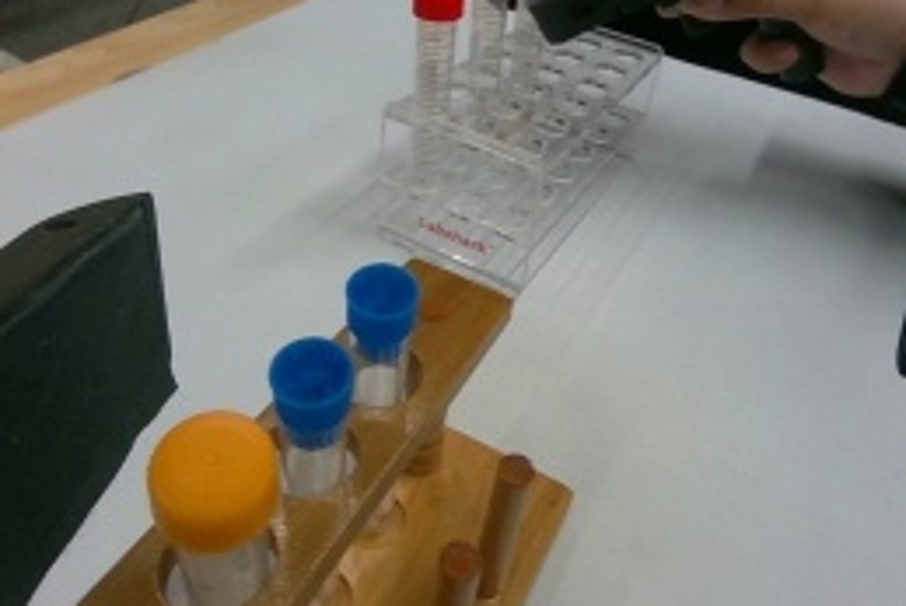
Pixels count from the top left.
[INFO] distance camera to the blue cap at (309, 362) (inches): 6
[INFO] the orange-capped tube at (211, 467) or the wooden tube stand in front: orange-capped tube
